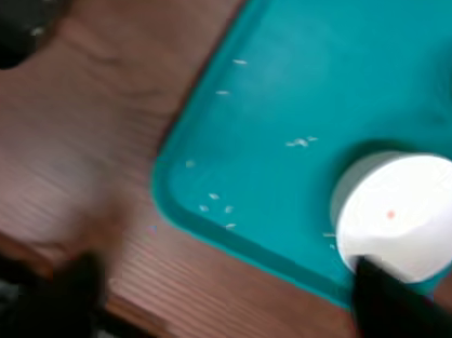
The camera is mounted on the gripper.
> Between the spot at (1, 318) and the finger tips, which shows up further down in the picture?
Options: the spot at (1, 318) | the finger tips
the spot at (1, 318)
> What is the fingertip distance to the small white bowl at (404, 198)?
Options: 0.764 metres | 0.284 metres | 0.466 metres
0.284 metres
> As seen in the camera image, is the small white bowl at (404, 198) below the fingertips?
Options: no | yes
no
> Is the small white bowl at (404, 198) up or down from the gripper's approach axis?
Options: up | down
down
